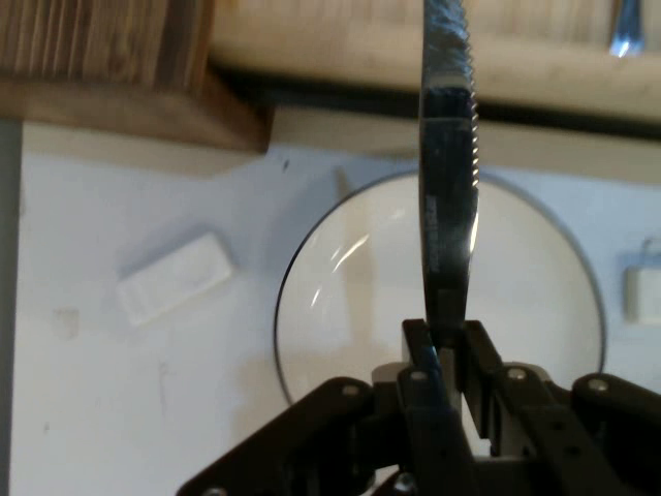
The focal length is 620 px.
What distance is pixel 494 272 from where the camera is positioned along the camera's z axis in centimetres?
36.8

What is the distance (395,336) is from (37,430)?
0.24 meters

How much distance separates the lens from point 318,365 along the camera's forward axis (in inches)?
14.78

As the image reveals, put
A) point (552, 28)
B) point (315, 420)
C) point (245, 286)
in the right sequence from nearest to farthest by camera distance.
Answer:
point (315, 420)
point (552, 28)
point (245, 286)

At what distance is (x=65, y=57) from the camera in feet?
0.88

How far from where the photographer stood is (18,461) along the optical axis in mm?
417

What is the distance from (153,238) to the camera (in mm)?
408

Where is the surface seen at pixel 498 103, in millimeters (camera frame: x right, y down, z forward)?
(84, -72, 314)

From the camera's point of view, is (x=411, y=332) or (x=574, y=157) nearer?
(x=411, y=332)

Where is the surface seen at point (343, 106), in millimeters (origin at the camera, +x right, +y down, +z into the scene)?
(6, -74, 331)

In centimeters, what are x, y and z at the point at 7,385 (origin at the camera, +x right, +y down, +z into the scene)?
(-22.0, 9.5, 43.0)

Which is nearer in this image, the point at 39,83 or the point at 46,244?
the point at 39,83

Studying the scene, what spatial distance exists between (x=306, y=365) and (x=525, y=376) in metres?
0.24

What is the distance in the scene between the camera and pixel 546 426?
0.11 meters

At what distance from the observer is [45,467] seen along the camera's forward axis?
16.29 inches

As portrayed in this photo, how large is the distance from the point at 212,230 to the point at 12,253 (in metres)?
0.14

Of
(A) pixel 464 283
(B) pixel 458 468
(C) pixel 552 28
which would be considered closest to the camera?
(B) pixel 458 468

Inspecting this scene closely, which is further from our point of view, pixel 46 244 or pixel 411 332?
pixel 46 244

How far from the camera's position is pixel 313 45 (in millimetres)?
275

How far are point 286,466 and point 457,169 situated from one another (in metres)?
0.08

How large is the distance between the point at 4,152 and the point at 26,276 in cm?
8.7

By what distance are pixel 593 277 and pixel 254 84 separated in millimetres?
215

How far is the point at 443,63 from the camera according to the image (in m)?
0.15
